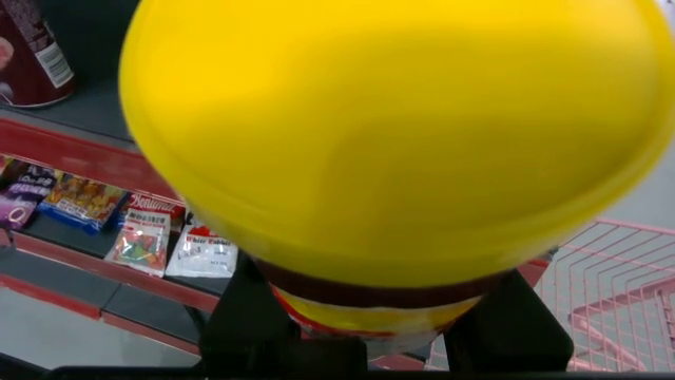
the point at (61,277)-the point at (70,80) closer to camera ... point at (70,80)
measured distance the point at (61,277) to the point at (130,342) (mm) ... 295
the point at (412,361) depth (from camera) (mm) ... 586
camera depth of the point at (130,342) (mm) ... 1020
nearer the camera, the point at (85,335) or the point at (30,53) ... point at (30,53)
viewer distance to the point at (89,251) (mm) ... 681
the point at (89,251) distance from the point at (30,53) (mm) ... 509
